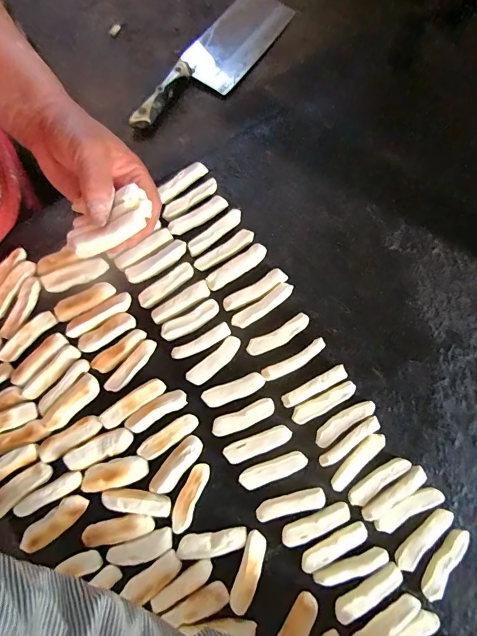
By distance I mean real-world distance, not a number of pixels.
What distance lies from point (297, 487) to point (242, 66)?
22.78 inches

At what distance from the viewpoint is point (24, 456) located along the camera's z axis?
40.6cm

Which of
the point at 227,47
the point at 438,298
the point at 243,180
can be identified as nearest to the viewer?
the point at 438,298

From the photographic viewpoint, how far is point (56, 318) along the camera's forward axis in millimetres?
439

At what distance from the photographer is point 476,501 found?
1.233 ft

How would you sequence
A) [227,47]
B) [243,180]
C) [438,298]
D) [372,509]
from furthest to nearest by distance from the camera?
[227,47], [243,180], [438,298], [372,509]

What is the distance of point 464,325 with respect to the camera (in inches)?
16.26

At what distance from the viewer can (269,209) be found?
1.510 feet

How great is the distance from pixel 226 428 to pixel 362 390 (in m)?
0.148

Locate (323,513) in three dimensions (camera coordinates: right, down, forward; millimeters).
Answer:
(83, 188, 374)

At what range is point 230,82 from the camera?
1.833 ft

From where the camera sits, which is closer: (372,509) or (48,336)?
(372,509)

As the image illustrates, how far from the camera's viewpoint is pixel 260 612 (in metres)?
0.369

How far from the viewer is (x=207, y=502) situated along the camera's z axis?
0.393 metres

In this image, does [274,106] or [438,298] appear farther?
[274,106]

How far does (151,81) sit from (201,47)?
9.1cm

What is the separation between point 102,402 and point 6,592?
21.5 cm

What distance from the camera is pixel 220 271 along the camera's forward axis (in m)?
0.429

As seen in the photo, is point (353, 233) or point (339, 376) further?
point (353, 233)

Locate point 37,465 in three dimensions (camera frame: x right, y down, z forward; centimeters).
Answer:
(-20.1, 14.7, 40.3)

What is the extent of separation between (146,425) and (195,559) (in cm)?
13.4

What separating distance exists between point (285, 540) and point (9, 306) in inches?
15.08

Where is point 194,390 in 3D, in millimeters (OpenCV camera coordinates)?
(-45, 76, 411)
